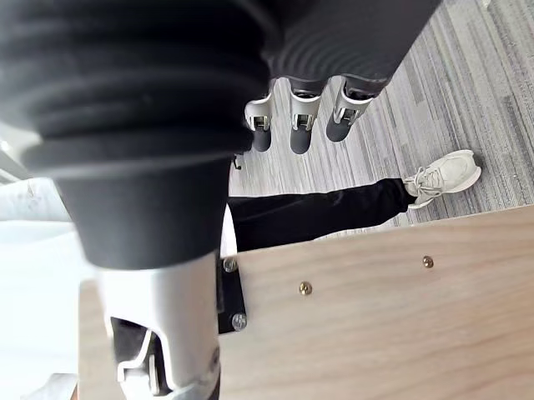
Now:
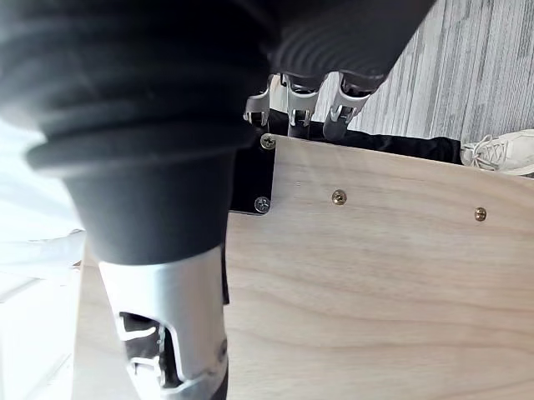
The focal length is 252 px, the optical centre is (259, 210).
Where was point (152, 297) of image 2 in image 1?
moved
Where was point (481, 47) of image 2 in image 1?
[385, 103]
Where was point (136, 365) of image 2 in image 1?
on the gripper
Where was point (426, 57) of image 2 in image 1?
hidden
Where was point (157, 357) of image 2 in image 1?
moved
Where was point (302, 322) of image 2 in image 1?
out of view
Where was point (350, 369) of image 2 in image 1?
out of view
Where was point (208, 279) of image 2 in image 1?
on the gripper
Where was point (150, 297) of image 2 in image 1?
moved
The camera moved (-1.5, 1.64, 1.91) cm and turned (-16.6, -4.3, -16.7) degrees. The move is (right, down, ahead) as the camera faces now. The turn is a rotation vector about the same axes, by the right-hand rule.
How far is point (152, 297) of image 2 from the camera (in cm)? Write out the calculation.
Same point in image 1: it moved, so can't triangulate
Depth ≈ 6.3 cm
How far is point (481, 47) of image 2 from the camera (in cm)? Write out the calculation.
Same point in image 1: (385, 103)
Lens distortion: too large to triangulate
Depth ≈ 80.6 cm
